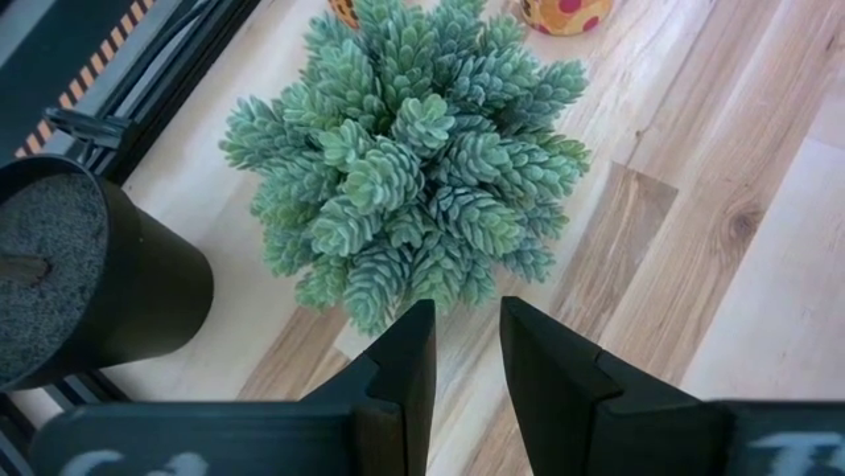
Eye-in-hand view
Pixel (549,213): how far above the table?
around 2.8 inches
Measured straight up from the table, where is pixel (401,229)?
around 4.4 inches
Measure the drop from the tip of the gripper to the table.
around 5.7 inches
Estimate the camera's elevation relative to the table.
around 10.0 inches
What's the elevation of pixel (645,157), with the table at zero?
around 0.0 inches
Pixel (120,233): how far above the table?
around 3.5 inches
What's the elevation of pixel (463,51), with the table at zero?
around 4.6 inches
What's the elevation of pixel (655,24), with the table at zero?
around 0.0 inches
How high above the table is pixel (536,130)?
around 3.8 inches
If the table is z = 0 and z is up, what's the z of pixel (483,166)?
around 4.6 inches
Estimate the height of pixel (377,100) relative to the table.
around 5.1 inches
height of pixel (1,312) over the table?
around 3.3 inches
